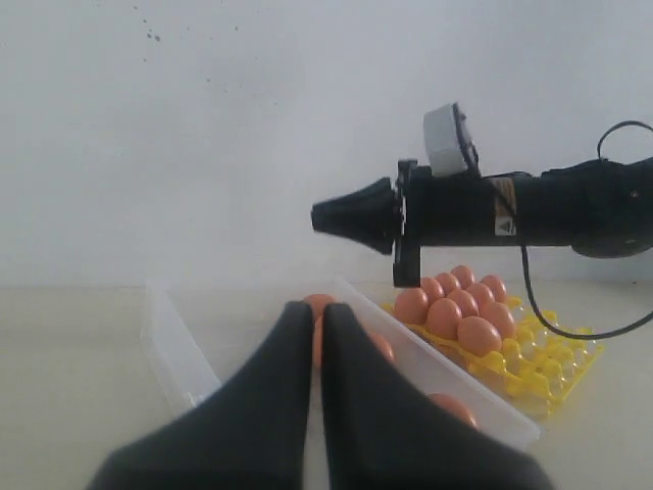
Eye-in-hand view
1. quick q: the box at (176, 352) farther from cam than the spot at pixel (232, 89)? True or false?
False.
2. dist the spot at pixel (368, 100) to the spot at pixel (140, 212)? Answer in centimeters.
32.5 centimeters.
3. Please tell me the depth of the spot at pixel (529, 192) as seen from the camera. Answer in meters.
0.361 meters.
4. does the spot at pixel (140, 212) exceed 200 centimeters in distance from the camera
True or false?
False.
